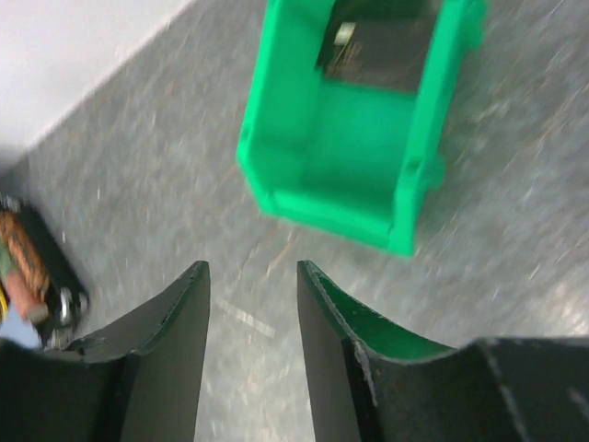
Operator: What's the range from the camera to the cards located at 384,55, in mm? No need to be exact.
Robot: Approximately 283mm
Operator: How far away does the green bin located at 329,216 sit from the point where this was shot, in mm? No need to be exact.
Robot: Approximately 281mm
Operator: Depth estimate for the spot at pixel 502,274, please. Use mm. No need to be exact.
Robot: Approximately 269mm
